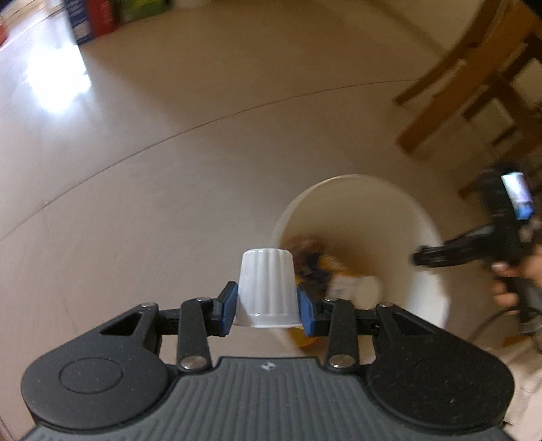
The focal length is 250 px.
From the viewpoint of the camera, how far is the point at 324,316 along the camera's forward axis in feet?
0.33

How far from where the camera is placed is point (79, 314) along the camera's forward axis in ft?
1.39

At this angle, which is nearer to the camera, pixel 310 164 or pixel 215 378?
pixel 215 378

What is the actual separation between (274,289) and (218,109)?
596 mm

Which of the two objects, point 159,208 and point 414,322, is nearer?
point 414,322

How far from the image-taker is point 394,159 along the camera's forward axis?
600 mm

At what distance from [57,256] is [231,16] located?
109.8cm

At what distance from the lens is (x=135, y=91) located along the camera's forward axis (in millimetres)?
617

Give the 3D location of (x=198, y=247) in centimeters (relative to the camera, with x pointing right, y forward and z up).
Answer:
(-12.0, 50.2, -3.8)

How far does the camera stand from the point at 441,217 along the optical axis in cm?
55.6

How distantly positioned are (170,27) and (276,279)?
1118 mm

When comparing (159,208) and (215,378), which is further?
(159,208)

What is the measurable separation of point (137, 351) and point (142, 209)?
1.672 ft

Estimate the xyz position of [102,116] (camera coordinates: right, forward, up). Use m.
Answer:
(-0.454, 0.582, 0.326)

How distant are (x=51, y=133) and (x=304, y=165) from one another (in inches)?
30.40

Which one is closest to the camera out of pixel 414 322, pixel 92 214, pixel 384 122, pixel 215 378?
pixel 215 378

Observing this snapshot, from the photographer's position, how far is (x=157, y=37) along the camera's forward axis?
0.72m

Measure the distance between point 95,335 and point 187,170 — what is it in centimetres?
52.5

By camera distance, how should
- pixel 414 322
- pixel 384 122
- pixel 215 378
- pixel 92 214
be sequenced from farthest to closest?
pixel 384 122
pixel 92 214
pixel 414 322
pixel 215 378

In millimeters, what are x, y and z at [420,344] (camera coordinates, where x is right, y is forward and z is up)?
(51, 61, -36)

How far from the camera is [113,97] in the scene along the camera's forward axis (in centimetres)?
60.7

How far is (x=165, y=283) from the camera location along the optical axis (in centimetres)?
47.1

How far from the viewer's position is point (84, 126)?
1.863ft
